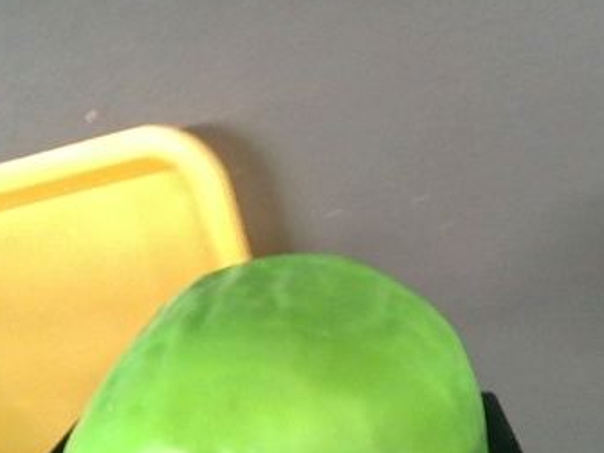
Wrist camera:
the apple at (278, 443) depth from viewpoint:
4 inches
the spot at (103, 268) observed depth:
15 inches
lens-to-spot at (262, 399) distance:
4 inches
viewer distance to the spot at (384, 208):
13 inches
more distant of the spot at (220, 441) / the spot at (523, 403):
The spot at (523, 403)
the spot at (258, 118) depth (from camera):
13 inches
